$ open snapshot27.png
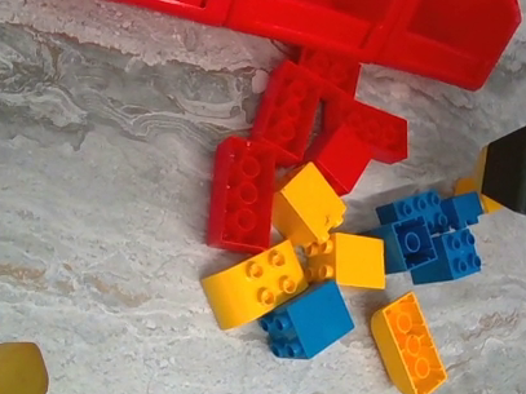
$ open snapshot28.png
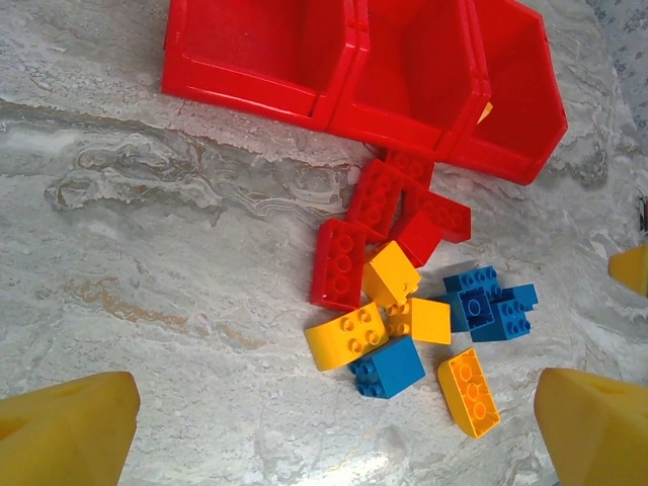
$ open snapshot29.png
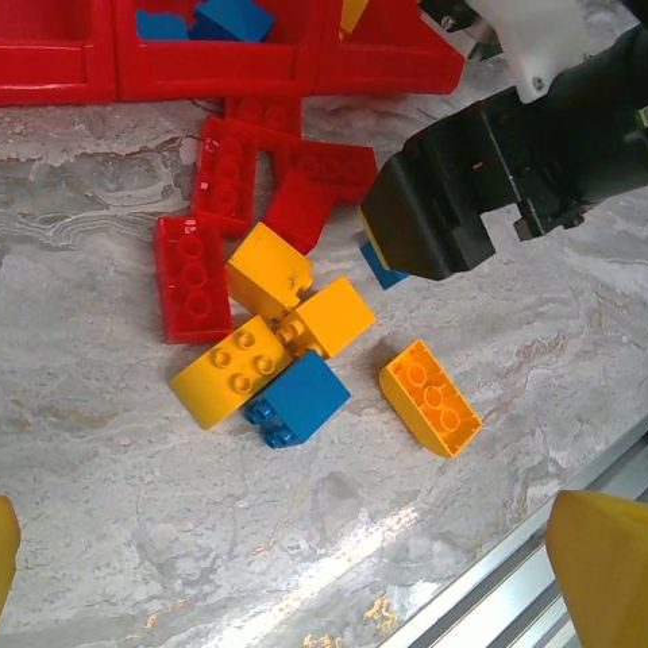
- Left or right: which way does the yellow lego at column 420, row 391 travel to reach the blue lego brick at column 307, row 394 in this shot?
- Left
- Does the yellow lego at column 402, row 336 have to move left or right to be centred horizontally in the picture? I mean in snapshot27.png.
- Left
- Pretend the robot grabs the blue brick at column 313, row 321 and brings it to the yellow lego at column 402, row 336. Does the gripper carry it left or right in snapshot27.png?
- Right
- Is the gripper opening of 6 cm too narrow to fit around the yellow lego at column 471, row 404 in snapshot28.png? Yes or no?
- No
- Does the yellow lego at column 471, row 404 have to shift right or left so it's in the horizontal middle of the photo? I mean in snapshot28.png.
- Left
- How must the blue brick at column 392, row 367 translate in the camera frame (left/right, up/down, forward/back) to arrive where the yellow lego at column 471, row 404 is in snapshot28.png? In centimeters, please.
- Right by 7 cm, then down by 4 cm, then forward by 4 cm
